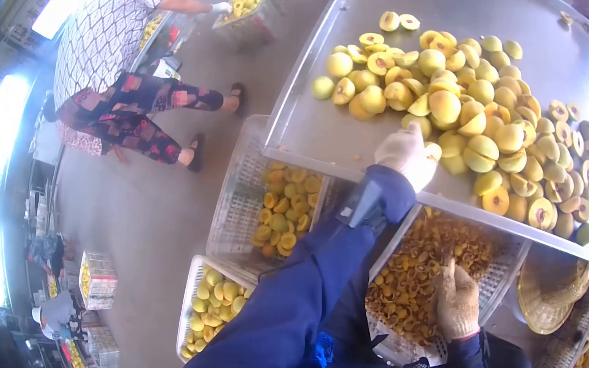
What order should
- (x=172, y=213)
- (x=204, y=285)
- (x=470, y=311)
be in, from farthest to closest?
(x=172, y=213) > (x=204, y=285) > (x=470, y=311)

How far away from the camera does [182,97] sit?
2.773 ft

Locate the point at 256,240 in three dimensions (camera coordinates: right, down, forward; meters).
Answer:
(-0.153, 0.227, 0.922)

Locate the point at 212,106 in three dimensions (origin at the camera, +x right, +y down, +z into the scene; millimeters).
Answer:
(-394, -367, 1022)

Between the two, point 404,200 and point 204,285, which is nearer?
point 404,200

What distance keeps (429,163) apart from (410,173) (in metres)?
0.070

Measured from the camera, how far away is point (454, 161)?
1.232ft

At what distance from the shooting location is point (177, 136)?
1480 mm

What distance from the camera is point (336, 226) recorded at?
1.035 feet

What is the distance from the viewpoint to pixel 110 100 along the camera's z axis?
574 mm

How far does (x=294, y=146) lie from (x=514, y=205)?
0.512 meters

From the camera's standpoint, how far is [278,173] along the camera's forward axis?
943mm

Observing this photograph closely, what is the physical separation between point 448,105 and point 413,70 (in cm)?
15.2

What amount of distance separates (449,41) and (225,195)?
0.833m

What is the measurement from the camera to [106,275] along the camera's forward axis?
52.85 inches

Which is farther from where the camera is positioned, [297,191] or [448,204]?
[297,191]

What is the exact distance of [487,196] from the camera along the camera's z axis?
0.332 m

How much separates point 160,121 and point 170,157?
2.815 feet

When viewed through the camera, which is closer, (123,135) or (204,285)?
(204,285)

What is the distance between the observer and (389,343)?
0.513 m

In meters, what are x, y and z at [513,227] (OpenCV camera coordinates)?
(0.403, 0.080, 0.285)

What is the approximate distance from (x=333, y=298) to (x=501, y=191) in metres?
0.376

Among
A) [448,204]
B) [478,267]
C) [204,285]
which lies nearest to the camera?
[448,204]
